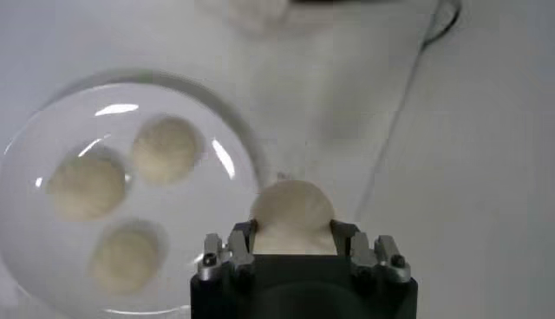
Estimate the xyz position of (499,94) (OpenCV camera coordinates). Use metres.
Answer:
(0.419, -0.132, 0.547)

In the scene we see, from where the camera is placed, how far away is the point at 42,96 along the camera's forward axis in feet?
1.164

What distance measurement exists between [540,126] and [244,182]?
611 millimetres

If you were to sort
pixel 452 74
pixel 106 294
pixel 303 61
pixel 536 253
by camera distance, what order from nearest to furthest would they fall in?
pixel 106 294 → pixel 303 61 → pixel 452 74 → pixel 536 253

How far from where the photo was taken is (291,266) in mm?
156

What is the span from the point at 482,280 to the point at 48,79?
31.53 inches

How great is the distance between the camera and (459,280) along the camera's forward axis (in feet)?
1.820

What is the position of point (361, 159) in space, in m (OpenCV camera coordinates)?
(0.135, -0.006, 0.483)

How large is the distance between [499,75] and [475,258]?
35.7 cm

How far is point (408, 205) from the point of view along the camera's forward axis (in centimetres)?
51.4

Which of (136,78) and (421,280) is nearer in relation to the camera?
(136,78)

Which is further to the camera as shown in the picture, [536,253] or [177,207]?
[536,253]

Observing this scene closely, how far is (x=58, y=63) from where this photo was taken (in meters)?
0.357

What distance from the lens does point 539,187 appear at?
59.3 cm

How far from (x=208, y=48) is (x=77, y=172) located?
9.13 inches

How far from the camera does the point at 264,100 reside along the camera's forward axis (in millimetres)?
432

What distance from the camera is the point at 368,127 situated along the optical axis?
48.2cm

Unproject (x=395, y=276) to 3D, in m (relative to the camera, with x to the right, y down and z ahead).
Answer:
(0.059, 0.059, 0.147)

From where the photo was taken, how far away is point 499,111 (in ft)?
1.804

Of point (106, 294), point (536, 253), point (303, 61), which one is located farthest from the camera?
point (536, 253)

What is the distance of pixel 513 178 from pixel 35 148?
799 mm

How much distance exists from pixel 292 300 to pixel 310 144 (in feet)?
1.123

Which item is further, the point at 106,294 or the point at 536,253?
the point at 536,253
